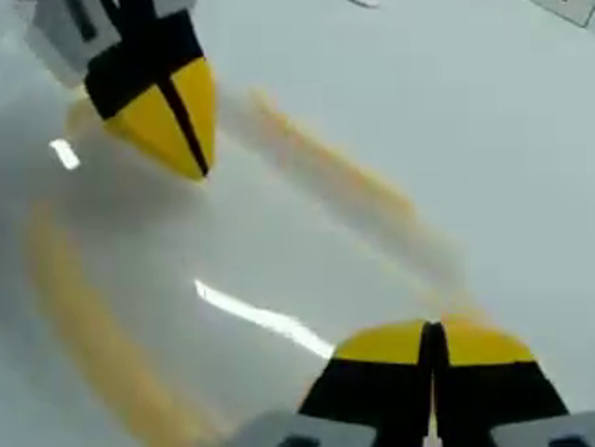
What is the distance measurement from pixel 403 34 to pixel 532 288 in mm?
304

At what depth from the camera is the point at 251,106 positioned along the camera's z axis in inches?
9.46

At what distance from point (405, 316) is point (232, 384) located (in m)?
0.079

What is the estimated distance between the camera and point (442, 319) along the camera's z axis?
0.533ft

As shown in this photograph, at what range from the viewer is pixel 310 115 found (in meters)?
0.244

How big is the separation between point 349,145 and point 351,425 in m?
0.187

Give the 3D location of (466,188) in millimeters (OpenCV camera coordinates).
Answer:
(103, -20, 222)

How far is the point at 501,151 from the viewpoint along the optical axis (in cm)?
25.5

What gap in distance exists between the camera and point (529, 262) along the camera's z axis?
0.618 ft

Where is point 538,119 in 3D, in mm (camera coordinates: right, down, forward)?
(220, -94, 301)

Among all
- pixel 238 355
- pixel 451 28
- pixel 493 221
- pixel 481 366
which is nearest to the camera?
pixel 481 366

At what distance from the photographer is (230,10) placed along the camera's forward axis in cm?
33.1

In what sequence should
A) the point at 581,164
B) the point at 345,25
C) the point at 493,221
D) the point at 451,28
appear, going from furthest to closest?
1. the point at 451,28
2. the point at 345,25
3. the point at 581,164
4. the point at 493,221

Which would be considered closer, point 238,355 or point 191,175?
point 238,355

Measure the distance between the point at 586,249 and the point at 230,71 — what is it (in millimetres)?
273

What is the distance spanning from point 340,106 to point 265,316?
0.160 meters

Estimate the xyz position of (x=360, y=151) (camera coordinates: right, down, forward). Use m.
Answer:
(0.038, -0.043, 0.230)

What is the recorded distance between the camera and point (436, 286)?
174 mm

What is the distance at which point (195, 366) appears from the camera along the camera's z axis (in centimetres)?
13.8

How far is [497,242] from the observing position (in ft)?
0.642

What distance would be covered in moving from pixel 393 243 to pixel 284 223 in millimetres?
54

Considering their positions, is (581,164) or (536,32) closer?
(581,164)

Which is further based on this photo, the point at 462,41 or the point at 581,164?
the point at 462,41
